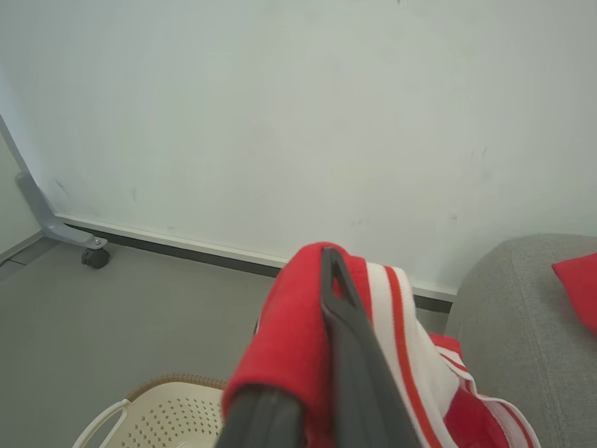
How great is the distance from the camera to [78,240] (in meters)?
0.878

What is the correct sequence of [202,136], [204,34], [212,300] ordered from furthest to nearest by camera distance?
[212,300] → [202,136] → [204,34]

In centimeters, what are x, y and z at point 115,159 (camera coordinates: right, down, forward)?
(-42.6, -15.1, 79.5)

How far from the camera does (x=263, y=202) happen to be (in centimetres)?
70.1

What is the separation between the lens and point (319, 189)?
2.075 feet

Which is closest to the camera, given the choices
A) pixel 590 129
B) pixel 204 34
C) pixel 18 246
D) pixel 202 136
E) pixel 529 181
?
pixel 590 129

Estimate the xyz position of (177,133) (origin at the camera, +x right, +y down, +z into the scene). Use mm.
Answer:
(-247, -185, 693)

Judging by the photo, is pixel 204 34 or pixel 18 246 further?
pixel 18 246

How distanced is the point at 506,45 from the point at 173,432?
2.500 ft

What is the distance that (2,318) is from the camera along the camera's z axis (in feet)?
2.499

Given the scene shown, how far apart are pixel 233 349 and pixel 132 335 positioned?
0.231 meters

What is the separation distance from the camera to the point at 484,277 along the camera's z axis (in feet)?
1.318

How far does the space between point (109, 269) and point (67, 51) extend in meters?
0.507

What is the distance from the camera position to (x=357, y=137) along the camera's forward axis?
1.818 ft

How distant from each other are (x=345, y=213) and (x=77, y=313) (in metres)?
0.661

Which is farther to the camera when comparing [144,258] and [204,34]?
[144,258]

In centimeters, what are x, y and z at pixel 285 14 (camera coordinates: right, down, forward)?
(-1.8, -31.9, 50.4)

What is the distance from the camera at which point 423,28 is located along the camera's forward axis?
0.441m

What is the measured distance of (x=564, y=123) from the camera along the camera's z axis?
1.383ft

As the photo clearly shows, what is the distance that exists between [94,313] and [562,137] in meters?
0.984

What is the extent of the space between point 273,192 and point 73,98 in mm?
493

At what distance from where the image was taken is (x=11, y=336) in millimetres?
721

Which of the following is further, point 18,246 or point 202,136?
point 18,246
